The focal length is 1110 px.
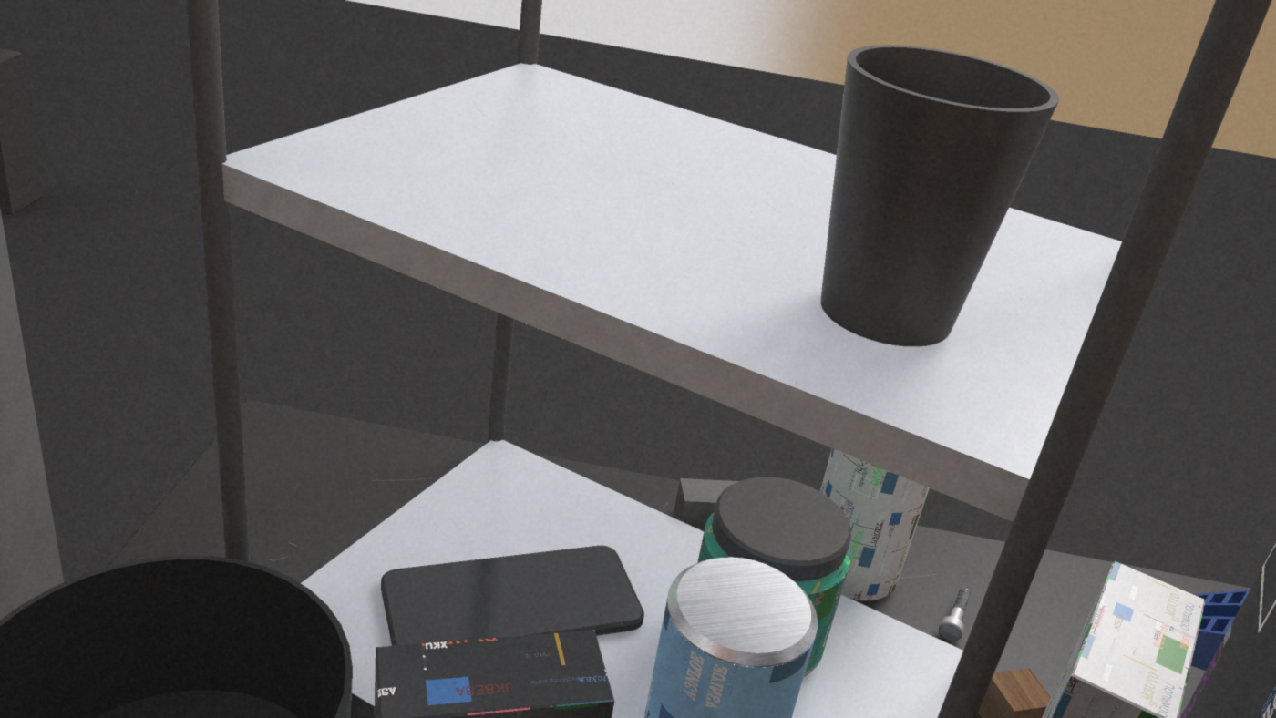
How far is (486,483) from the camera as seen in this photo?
77.0 centimetres

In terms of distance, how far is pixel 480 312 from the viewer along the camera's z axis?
267.0 cm

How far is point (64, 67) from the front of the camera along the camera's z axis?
373.9 cm

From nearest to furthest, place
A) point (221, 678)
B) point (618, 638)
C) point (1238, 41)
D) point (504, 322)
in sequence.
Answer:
point (1238, 41), point (221, 678), point (618, 638), point (504, 322)

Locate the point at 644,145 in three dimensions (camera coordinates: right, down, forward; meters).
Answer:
(0.004, -0.111, 0.577)

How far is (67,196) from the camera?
2913mm

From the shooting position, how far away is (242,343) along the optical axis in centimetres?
241.1

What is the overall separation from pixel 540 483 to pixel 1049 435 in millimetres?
482

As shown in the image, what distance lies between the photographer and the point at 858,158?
1.294 feet

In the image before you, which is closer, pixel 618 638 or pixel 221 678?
pixel 221 678

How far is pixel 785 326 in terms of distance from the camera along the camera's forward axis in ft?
1.388

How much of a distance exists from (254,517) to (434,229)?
36.3 centimetres

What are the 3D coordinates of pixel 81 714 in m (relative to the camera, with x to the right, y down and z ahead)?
(-0.287, 0.183, 0.571)

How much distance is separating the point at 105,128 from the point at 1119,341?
3.549 m

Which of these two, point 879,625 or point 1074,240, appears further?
point 879,625

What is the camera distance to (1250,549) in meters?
2.251

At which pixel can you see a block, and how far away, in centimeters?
[1014,696], 64.6 centimeters

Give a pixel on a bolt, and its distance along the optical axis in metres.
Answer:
(953, 621), 0.715 metres

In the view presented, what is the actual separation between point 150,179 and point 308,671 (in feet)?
9.302
